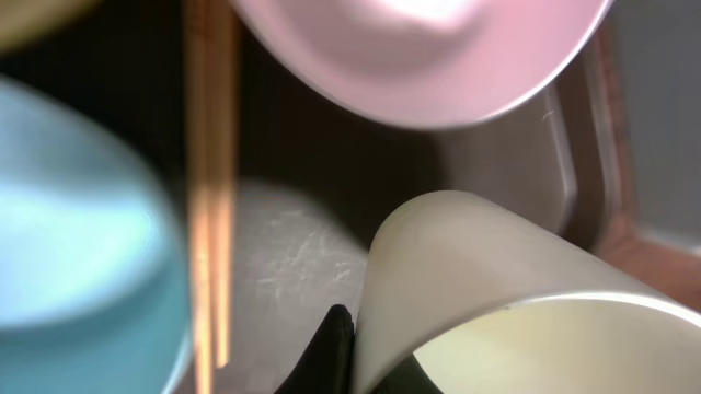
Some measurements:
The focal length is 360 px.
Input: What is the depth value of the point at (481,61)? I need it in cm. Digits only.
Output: 12
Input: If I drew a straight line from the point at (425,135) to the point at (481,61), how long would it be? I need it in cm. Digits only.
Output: 4
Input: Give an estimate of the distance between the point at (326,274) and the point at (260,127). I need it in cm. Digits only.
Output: 7
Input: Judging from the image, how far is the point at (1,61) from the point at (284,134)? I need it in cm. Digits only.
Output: 9
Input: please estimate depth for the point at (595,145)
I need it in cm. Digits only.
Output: 17
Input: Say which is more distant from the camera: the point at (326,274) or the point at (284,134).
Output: point at (326,274)
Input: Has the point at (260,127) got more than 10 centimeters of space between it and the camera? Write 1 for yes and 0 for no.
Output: 1
